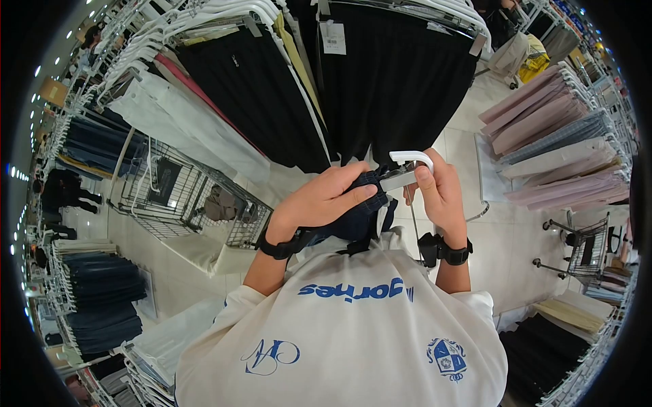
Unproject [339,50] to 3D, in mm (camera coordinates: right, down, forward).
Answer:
(27, -354, 393)

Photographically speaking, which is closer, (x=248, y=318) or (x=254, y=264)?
(x=248, y=318)

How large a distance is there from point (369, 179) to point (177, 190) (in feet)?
3.895

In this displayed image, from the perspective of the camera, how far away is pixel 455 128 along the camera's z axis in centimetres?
134.9

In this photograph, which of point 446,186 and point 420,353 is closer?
point 420,353

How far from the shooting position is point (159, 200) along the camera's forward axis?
2.938 feet

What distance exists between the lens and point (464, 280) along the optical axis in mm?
314

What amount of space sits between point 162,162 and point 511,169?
2.080 meters

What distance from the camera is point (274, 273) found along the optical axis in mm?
327

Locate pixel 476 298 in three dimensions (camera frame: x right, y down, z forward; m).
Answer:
(0.263, 0.170, 0.273)

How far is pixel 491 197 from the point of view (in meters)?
1.248

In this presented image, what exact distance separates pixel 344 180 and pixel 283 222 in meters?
0.099

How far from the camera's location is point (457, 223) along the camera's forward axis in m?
0.266

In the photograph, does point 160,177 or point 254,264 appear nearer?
point 254,264

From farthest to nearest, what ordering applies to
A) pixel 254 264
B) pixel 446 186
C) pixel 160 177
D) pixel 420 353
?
pixel 160 177
pixel 254 264
pixel 446 186
pixel 420 353

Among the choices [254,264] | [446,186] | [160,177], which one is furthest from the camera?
[160,177]

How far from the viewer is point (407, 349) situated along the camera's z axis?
0.592 feet

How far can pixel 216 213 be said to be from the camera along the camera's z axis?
973 mm

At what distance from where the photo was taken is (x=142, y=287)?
1.319m

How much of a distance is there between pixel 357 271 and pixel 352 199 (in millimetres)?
146

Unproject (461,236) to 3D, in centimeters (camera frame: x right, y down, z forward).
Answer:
(20.8, 5.2, 27.6)

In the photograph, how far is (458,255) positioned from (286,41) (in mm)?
567

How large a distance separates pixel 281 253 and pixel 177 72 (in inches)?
25.45
